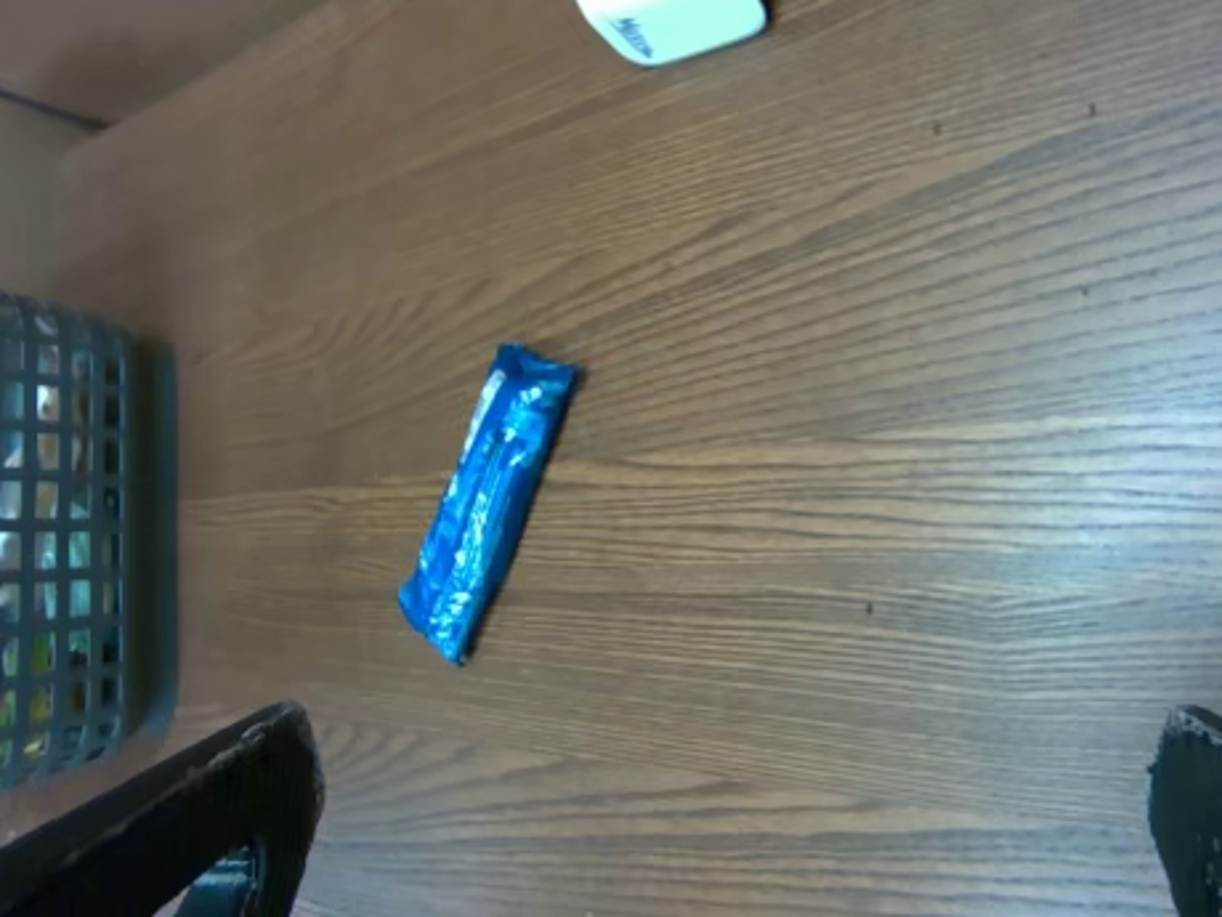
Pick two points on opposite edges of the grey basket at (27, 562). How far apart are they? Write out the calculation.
Actual size ≈ 34.9 cm
Edge pixels: (30, 301), (30, 780)
Size in pixels = 780 − 301 = 479 px
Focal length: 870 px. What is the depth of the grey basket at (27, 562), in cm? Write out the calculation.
Distance = focal length × actual size ÷ size in pixels = 870 × 34.9 ÷ 479 = 63.4 cm
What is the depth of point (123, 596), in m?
0.671
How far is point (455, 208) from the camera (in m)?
0.562
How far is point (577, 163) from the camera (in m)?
0.508
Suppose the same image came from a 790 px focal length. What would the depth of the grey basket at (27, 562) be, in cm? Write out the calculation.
Distance = focal length × actual size ÷ size in pixels = 790 × 34.9 ÷ 479 = 57.6 cm
